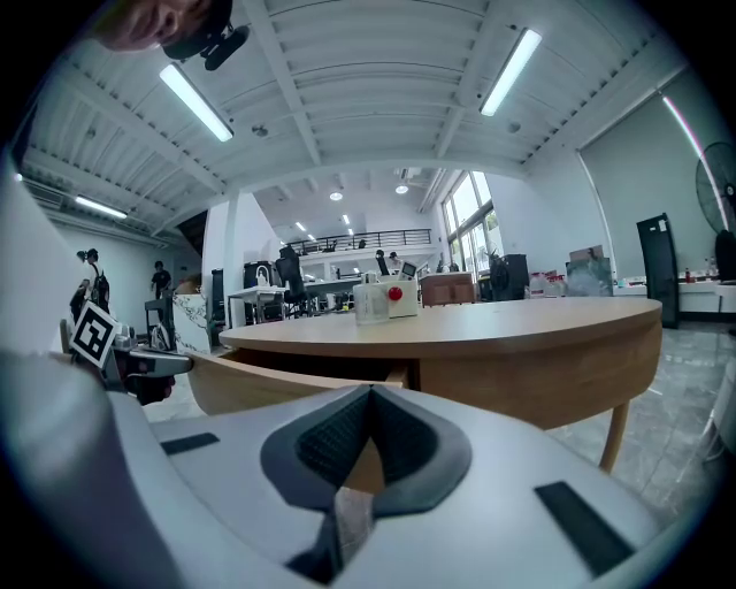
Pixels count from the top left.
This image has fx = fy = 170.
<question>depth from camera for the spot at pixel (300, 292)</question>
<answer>It's roughly 2.52m from the lens.</answer>
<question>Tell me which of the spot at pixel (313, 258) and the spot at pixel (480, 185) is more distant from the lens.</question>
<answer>The spot at pixel (313, 258) is farther.</answer>
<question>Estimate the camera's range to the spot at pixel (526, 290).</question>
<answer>About 2.42m from the camera.</answer>
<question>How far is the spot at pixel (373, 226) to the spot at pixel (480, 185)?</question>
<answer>Straight line: 4.12m.</answer>
